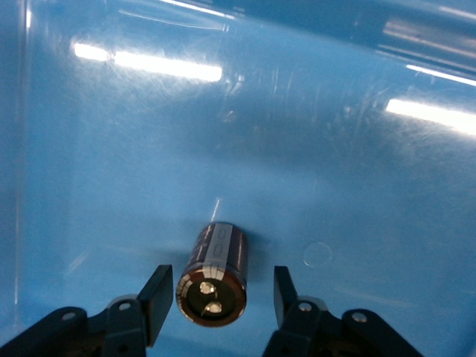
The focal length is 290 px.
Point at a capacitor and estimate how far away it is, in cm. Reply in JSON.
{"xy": [211, 274], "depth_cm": 11.8}
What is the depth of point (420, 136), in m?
0.14
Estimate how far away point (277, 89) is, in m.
0.14
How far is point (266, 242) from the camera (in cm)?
16.3
